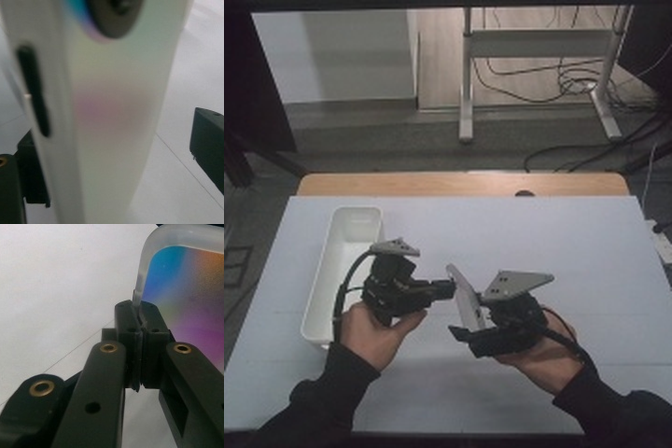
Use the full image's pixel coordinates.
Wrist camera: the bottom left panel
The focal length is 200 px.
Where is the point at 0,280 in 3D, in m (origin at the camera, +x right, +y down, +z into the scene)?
(-0.144, -0.072, 0.268)

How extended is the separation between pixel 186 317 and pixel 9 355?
190 millimetres

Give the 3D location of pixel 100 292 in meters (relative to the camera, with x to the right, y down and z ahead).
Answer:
(-0.018, -0.068, 0.320)

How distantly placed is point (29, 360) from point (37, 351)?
15mm

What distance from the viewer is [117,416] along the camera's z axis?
0.166 feet

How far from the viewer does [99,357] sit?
2.94 inches

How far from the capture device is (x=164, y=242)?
93 millimetres

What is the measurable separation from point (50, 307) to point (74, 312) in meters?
0.031

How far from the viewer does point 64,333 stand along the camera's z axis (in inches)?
10.42

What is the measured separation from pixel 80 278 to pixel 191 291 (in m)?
0.228

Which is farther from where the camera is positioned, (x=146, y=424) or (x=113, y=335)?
(x=146, y=424)

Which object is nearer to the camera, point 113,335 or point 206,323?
point 113,335

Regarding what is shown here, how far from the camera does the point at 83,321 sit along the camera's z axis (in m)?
0.284

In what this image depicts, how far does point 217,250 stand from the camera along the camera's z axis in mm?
91

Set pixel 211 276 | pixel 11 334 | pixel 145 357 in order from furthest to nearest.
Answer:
1. pixel 11 334
2. pixel 211 276
3. pixel 145 357

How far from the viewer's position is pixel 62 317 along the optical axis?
0.274 metres

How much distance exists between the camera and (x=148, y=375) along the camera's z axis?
8.8 centimetres
